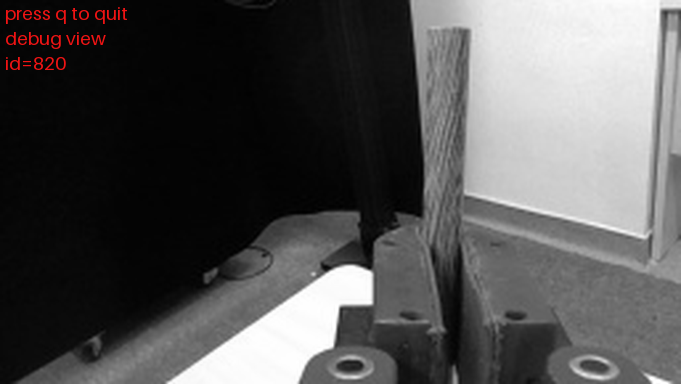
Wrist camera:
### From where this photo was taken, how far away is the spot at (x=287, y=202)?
approximately 6.2 feet

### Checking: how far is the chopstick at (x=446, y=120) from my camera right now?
approximately 0.3 feet

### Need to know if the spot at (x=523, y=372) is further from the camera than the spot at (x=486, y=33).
no

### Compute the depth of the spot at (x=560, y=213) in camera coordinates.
approximately 5.5 feet

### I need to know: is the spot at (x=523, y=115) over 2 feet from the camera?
yes

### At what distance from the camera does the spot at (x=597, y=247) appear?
approximately 5.3 feet

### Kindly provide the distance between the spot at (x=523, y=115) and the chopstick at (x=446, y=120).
approximately 5.4 feet

